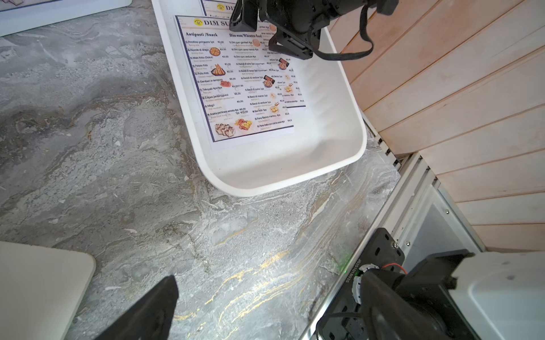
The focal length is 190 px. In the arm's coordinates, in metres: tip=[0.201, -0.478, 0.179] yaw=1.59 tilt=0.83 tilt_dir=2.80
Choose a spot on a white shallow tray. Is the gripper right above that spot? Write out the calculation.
White shallow tray: at (250, 169)
Spot straight below the gripper: (220, 254)
Error right in the picture ~ 0.035 m
Error up in the picture ~ 0.107 m
Picture right, in the arm's axes = (cos(yaw), sin(yaw)) = (cos(1.59), sin(1.59)) = (-0.019, 1.000)
Picture up, in the arm's axes = (-sin(yaw), cos(yaw)) = (-1.000, -0.019)
Move = error right * picture right + error up * picture up = 0.035 * (-0.019, 1.000) + 0.107 * (-1.000, -0.019) = (-0.108, 0.033) m
Target = tip + move = (0.201, -0.478) + (-0.108, 0.033) = (0.093, -0.445) m
Distance to move = sqrt((-0.108)**2 + 0.033**2) = 0.113 m
Lined up (within 0.02 m)? 0.113 >= 0.02, so no
